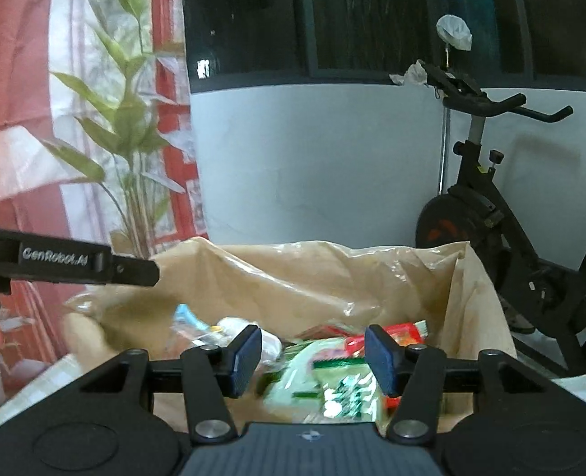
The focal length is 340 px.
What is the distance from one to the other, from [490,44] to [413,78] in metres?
0.467

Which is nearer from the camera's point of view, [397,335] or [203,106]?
[397,335]

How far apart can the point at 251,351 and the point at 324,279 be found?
215 mm

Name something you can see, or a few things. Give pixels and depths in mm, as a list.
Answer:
- green-and-white packet (337, 384): 210 mm

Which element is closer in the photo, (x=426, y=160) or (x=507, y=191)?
(x=507, y=191)

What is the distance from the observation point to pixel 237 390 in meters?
0.088

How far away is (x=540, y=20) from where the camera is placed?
0.877 m

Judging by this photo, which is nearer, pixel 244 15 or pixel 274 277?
pixel 274 277

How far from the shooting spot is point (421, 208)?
148.4 cm

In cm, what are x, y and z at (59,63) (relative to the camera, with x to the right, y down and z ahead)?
(-45.0, -33.6, 46.3)

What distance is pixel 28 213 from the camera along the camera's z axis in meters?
0.463

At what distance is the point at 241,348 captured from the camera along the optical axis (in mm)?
103

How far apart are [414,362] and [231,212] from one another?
44.27 inches

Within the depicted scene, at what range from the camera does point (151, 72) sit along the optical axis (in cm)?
66.5

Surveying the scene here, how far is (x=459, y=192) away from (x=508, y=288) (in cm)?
40.2

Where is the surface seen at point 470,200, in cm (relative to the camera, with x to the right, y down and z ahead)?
(63.4, -14.0, 108.4)

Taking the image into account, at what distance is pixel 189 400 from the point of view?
0.216ft

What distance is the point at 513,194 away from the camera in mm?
1169
